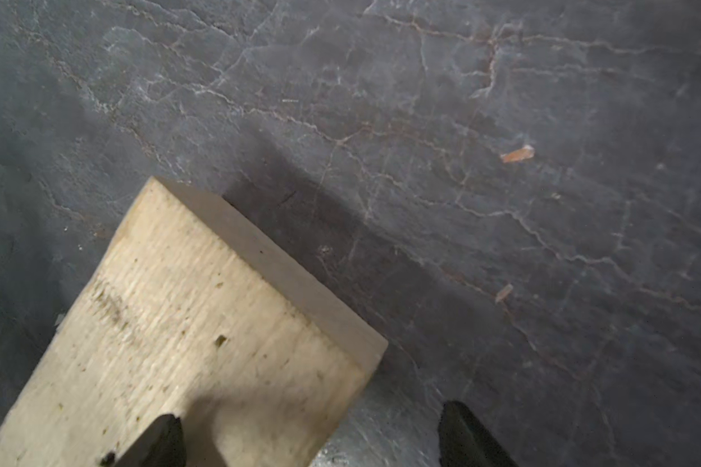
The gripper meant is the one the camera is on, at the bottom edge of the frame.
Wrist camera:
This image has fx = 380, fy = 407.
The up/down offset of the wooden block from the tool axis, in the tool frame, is 0.025 m up.
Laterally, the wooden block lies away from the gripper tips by 0.029 m left.
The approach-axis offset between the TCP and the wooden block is 0.011 m.
